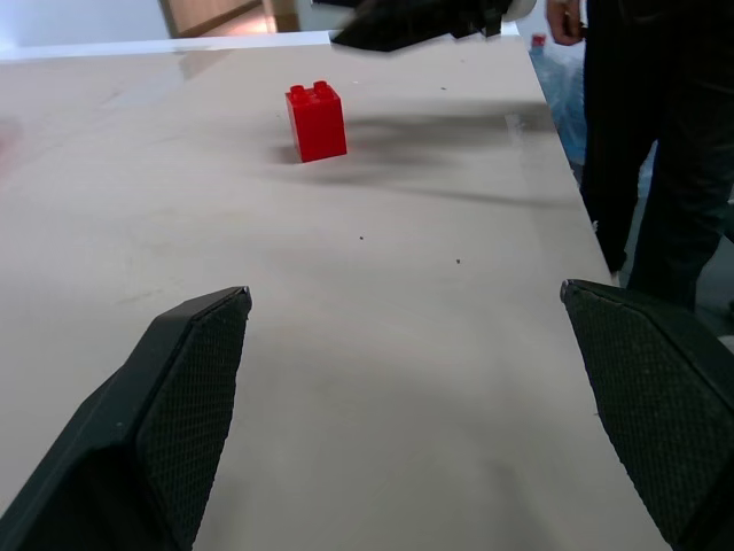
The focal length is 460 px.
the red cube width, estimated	31 millimeters
